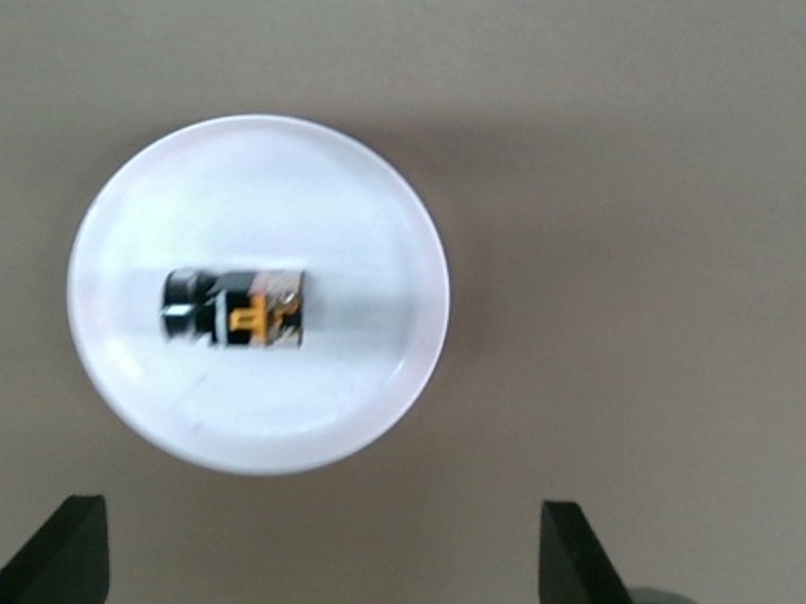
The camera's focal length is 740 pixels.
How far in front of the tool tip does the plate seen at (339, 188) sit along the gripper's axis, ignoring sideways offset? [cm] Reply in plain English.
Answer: The axial distance from the jaws to the plate seen at (339, 188) is 21 cm.
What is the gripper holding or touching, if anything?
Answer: Nothing
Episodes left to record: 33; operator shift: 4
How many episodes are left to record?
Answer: 33 episodes
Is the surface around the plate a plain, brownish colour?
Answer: Yes, the surface is a plain brownish colour.
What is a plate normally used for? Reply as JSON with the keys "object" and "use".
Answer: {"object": "plate", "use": "serving or holding food"}
